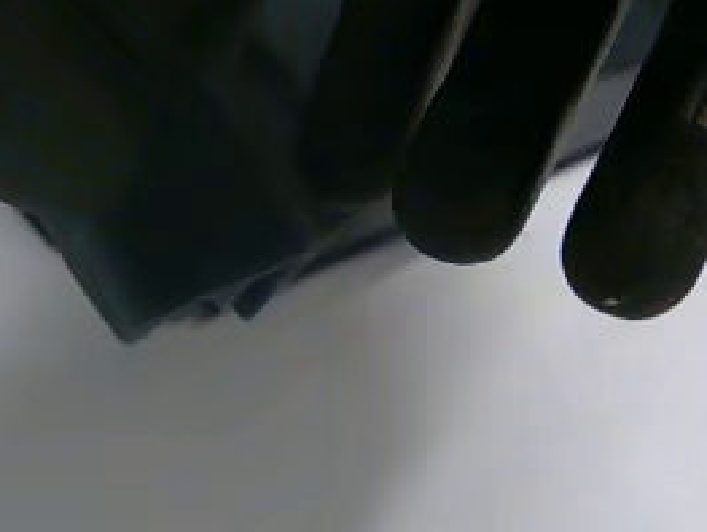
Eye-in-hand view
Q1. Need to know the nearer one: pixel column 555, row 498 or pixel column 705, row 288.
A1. pixel column 555, row 498

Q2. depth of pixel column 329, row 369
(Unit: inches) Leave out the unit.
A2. 8.6

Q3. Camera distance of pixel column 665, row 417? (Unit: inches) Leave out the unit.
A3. 10.2

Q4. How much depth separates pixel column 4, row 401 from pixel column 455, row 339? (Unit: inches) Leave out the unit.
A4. 2.2

